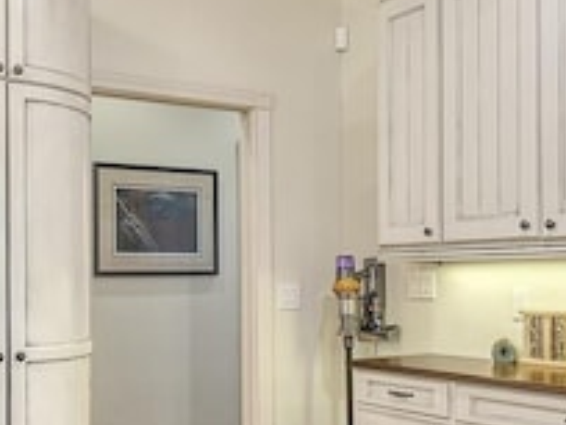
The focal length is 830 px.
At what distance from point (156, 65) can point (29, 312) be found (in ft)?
5.02

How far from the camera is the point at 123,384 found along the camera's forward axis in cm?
505

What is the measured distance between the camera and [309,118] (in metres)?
4.48

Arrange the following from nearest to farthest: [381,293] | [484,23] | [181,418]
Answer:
[484,23], [381,293], [181,418]

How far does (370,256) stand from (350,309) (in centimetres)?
32

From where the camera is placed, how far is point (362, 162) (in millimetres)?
4446

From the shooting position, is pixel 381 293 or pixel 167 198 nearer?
pixel 381 293

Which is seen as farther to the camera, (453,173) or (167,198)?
(167,198)

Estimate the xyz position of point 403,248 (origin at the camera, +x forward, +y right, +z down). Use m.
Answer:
(3.64, 0.52, 0.16)

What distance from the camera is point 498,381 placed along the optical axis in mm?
2931

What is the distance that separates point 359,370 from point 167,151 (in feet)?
7.87

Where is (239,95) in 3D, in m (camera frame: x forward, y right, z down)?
(4.21, -0.22, -0.57)

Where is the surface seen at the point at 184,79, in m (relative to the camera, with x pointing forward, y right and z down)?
(4.04, -0.48, -0.63)

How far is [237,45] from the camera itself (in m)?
4.25

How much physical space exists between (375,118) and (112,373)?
222 centimetres

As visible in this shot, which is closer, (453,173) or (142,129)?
(453,173)

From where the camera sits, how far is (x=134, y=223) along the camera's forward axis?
5230mm

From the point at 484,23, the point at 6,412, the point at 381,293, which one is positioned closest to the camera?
the point at 6,412

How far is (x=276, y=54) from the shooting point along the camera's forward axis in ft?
14.4

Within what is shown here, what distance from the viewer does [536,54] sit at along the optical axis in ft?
10.2

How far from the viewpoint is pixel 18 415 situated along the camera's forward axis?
111 inches

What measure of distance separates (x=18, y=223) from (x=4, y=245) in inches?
3.6

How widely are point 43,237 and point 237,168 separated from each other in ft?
9.60
